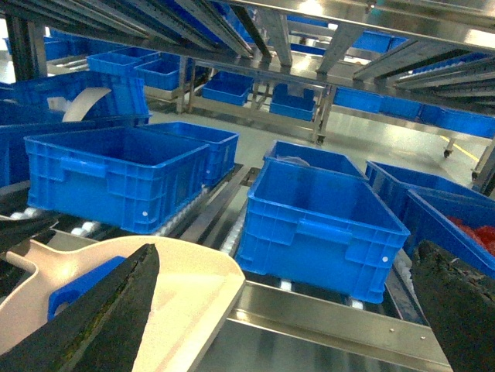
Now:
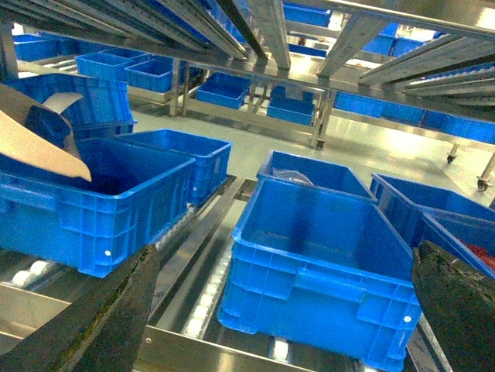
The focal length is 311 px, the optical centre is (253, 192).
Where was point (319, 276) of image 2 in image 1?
[315, 224]
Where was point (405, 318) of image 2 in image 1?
[383, 259]
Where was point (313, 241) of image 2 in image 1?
hidden
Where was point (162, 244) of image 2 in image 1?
[183, 215]
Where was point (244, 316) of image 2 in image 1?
[256, 260]
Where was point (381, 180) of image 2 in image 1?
[375, 166]
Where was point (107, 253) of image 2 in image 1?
[145, 213]
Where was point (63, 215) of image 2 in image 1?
[110, 182]
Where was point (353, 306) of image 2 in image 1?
[342, 249]
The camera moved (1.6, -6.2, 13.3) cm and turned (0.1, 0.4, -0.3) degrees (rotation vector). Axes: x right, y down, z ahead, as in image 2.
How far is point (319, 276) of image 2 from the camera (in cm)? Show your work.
In image 1: (315, 224)
Lens distortion: small
Without the rotation = (315, 224) rotated by (-0.1, -0.4, 0.3) degrees = (313, 225)
Shift in y = 225 - 276 = -51 px
Pixels from centre = 225 - 192 = 33 px
Depth = (focal length * move down - pixels from centre * move ahead) / shift = (311 * (-6.2) - 33 * 13.3) / (-51) = (-1928.2 - 438.9) / (-51) = -2367.1 / (-51) = 46.4 cm
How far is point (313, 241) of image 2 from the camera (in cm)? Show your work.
In image 1: hidden, so can't triangulate
Depth ~ 92.0 cm
